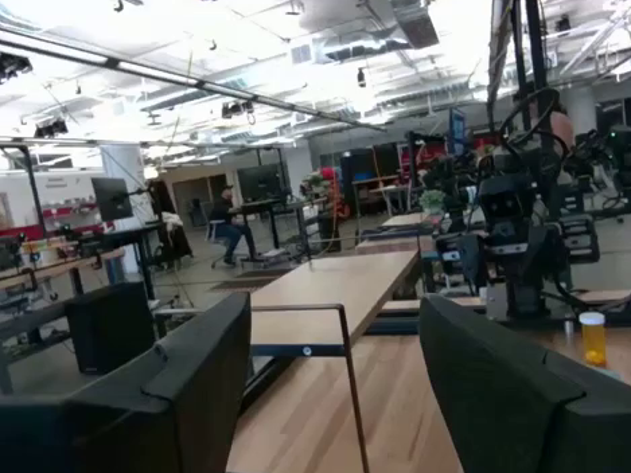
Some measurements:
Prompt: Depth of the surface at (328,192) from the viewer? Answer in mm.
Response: 4861 millimetres

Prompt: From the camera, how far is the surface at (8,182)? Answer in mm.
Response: 4102 millimetres

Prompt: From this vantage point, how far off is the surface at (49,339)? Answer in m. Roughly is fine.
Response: 3.36 metres

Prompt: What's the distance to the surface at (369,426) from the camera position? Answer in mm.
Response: 496 millimetres

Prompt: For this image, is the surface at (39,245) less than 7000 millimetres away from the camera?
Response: Yes

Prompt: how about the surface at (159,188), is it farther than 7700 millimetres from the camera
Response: No

